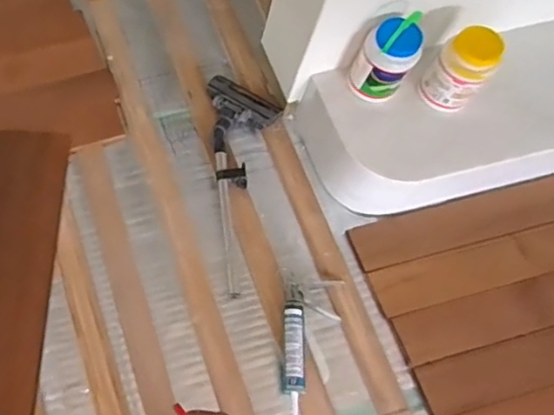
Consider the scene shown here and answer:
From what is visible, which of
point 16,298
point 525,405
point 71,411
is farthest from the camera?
point 525,405

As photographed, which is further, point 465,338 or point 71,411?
point 465,338

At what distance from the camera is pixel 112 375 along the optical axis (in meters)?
1.38

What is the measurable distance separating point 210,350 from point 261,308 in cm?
17.4

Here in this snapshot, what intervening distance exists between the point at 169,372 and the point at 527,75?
56.20 inches

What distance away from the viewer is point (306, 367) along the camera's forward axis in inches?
57.84

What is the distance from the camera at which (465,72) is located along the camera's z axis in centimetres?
150.5

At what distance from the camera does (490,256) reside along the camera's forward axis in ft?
5.61

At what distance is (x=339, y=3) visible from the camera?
4.489 ft

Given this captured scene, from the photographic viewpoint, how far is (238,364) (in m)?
1.50

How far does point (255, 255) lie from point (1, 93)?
91.2 centimetres

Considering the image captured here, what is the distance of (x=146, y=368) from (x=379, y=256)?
0.69 m

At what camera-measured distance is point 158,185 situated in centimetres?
159.7

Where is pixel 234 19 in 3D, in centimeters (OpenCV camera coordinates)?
(-14.9, -60.4, 185.3)

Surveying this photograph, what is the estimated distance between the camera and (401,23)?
1398 millimetres

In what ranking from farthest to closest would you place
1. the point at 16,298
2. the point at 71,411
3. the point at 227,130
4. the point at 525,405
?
the point at 227,130 → the point at 525,405 → the point at 71,411 → the point at 16,298

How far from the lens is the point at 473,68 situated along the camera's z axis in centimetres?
149.5

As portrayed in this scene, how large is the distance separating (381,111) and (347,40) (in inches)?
12.08

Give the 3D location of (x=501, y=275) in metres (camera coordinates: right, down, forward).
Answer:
(0.575, 0.185, 1.703)

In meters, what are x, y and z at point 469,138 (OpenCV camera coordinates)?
(0.579, -0.215, 1.985)

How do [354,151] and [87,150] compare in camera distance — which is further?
[354,151]

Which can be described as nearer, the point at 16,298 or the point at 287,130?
the point at 16,298

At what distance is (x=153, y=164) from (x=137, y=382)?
610mm
